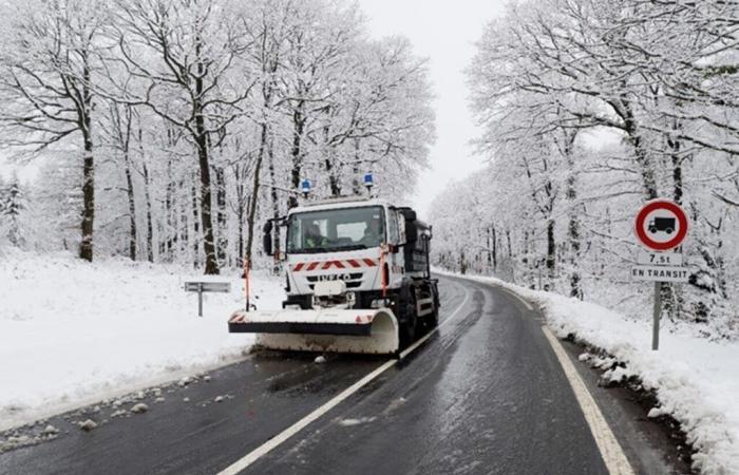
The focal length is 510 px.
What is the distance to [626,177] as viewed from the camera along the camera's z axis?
58.3 ft

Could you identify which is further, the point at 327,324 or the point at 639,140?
the point at 639,140

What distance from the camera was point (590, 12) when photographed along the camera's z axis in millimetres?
15594

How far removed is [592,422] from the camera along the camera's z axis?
198 inches

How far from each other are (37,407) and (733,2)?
32.1ft

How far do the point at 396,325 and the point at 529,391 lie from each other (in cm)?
290

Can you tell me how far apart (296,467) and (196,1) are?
19470 millimetres

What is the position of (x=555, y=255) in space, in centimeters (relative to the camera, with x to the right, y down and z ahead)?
(1104, 109, 3050)

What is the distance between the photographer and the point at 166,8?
18.5m

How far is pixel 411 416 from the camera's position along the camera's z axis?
536 cm

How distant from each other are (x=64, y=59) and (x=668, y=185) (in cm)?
2135

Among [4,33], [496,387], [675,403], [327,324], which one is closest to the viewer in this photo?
[675,403]

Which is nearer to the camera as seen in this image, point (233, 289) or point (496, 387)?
point (496, 387)

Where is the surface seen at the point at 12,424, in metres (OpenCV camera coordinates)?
(-3.56, 1.87, 5.13)

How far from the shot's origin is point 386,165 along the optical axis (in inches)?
1033

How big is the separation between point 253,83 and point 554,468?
18.9 meters

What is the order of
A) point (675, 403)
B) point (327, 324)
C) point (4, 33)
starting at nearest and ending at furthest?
point (675, 403) → point (327, 324) → point (4, 33)

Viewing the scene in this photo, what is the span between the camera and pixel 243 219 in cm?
3922

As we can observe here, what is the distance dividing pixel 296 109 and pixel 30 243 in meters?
31.2

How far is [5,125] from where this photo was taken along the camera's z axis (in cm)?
2014

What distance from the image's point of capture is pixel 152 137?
3397 cm

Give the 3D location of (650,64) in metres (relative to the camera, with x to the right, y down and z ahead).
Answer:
(4.42, -2.71, 8.09)

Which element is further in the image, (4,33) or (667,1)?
(4,33)
